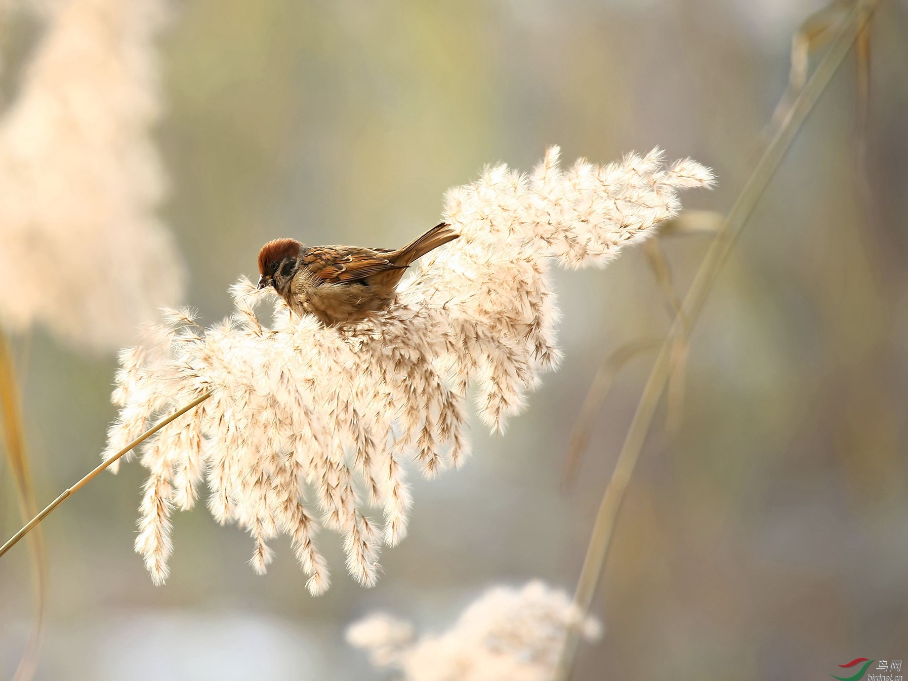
**I'd like the distance from the camera to the surface at (285, 403).**
approx. 44 centimeters

**Tell me if the reed plume near (376, 370) is beyond 110 centimeters from the camera. Answer yes or no.**
no

**So how far away from us is the sparrow in this picture?**
approx. 48 centimeters

**What distance separates the surface at (427, 418) from the camera?**
approx. 46 centimeters

**Compute the depth of the surface at (331, 366) in camera coordinates.**
approx. 44 centimeters

**What distance separates the surface at (132, 404) from the camera?**
approx. 45 centimeters

**What's the straight distance from the reed plume near (376, 370) over to the sparrow near (341, 275)?**
approx. 7 centimeters

